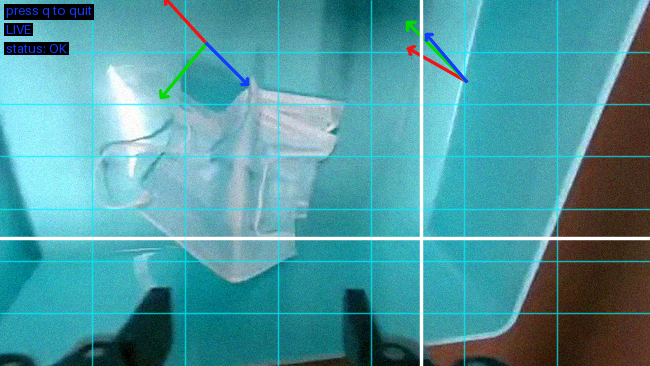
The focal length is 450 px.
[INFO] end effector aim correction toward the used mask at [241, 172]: 17 mm left, 32 mm up
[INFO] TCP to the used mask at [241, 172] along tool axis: 104 mm
